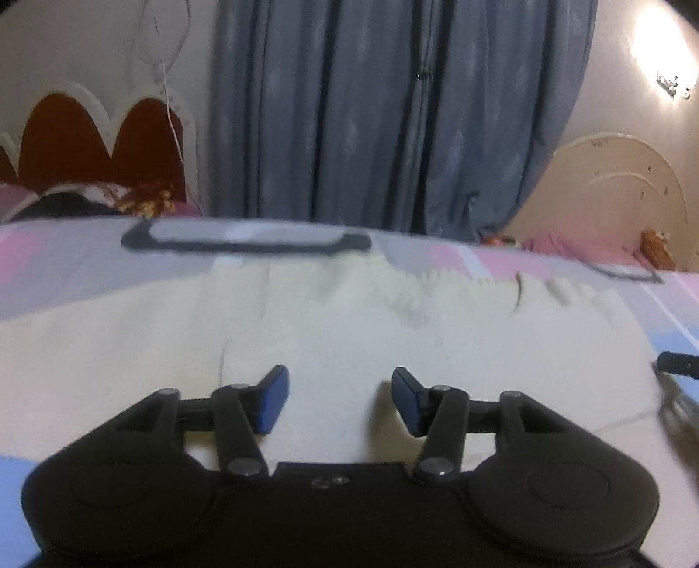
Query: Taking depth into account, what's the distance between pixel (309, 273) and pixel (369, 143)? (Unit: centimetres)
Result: About 96.4 cm.
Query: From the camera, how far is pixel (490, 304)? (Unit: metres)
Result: About 0.254 m.
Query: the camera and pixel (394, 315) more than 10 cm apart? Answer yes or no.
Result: Yes.
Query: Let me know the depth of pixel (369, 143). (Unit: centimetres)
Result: About 105.2 cm.
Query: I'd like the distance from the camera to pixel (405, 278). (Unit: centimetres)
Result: About 26.9 cm.
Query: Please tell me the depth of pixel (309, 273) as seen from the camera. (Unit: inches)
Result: About 10.0 in.
